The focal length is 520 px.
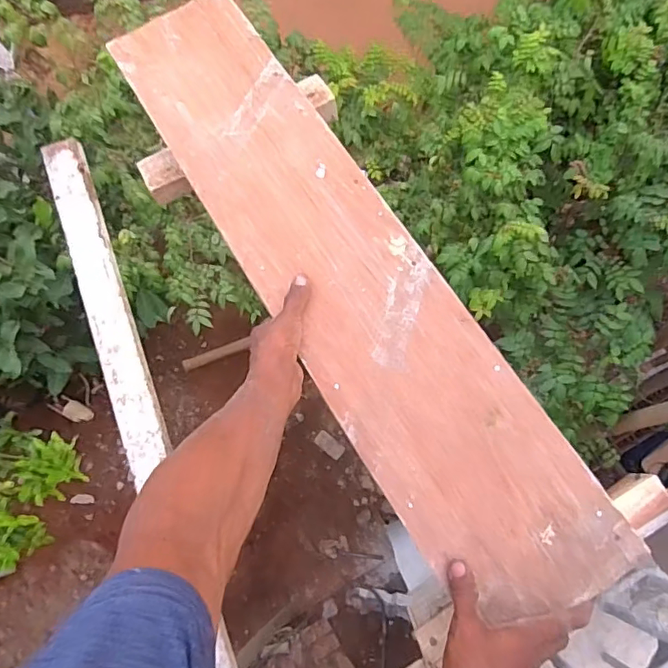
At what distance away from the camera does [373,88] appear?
1.889m

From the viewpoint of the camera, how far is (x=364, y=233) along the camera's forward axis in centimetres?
58.8

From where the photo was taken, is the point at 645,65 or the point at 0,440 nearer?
the point at 645,65

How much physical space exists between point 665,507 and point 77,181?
694 millimetres

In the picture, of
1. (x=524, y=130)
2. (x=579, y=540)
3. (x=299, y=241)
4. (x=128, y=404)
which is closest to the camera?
(x=579, y=540)

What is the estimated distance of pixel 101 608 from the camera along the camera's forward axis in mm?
233

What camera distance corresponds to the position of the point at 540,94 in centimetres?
165.4

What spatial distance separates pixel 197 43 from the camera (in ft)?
2.429

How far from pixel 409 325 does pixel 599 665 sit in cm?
48.5

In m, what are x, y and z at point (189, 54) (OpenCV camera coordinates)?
(-0.187, -0.364, 0.736)

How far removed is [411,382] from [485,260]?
1.116 m

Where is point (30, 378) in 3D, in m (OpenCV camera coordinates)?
(-1.433, 0.223, 2.568)

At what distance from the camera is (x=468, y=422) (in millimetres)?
495

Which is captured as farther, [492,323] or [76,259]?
[492,323]

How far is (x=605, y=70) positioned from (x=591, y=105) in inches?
4.16

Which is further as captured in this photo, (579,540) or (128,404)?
(128,404)

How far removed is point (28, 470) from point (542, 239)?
1.924 m

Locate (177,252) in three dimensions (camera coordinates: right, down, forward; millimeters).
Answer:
(-497, -254, 1746)

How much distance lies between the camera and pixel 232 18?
0.739 metres

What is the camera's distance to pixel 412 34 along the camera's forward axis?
7.312ft

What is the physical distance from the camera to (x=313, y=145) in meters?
0.642

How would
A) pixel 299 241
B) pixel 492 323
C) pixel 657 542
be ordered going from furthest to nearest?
pixel 492 323 → pixel 657 542 → pixel 299 241

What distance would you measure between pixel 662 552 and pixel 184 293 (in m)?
1.445
